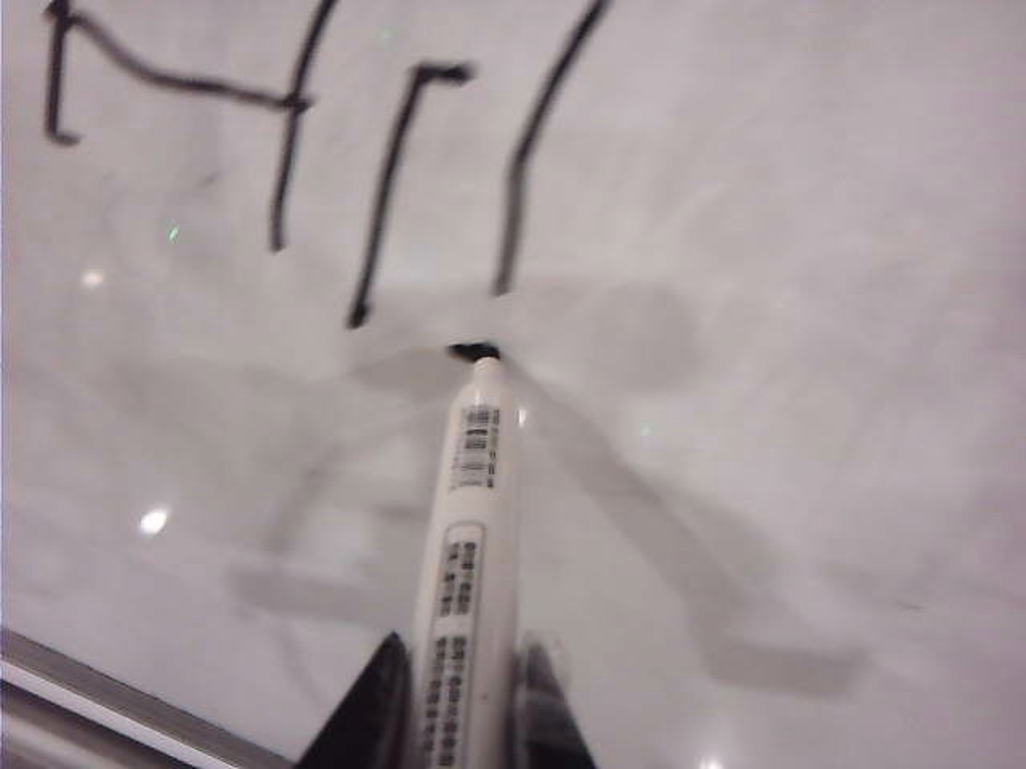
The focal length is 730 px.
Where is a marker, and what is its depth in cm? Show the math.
Location: (468, 545)
Edge pixels: (423, 556), (515, 559)
Apparent size = sqrt((515 - 423)**2 + (559 - 556)**2) = 92 px
Physical size ~ 1.4 cm
Distance from the camera = focal length * physical size / apparent size = 730 * 1.4 / 92 = 11.1 cm
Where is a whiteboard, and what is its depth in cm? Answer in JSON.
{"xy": [768, 321], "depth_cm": 15.8}
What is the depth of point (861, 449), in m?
0.169
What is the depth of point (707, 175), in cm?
14.6
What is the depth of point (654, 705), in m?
0.228
